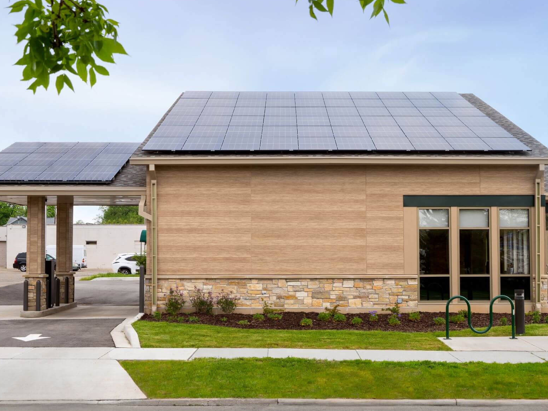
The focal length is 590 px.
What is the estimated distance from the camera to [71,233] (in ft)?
63.6

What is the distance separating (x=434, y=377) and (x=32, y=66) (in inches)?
296

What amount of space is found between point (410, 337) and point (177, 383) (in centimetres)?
604

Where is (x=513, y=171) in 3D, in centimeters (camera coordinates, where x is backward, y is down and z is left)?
(-1647, -97, -678)

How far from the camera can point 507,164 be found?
1605 cm

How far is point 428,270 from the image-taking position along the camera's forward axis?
1636cm

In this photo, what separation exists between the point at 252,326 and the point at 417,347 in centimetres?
446

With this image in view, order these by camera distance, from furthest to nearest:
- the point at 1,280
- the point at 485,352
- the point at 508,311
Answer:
the point at 1,280
the point at 508,311
the point at 485,352

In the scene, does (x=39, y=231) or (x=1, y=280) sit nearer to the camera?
(x=39, y=231)

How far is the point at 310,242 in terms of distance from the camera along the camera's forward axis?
53.6 ft

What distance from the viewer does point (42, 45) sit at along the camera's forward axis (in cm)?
486

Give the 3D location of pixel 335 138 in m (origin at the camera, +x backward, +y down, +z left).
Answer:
(-17.40, -1.99, -1.84)

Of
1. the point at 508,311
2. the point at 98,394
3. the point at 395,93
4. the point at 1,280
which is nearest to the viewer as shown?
the point at 98,394

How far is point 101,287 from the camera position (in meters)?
28.2

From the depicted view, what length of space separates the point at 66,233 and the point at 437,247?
1163 centimetres

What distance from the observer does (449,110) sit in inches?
794

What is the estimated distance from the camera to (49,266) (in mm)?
17615

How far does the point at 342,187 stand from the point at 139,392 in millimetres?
9235

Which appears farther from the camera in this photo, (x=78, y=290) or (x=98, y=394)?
(x=78, y=290)

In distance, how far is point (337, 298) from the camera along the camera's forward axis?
16.2 meters

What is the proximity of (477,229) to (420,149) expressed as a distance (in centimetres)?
279

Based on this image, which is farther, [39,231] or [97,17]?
[39,231]

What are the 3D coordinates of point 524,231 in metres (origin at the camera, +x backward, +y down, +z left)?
(-16.56, 0.74, -7.16)
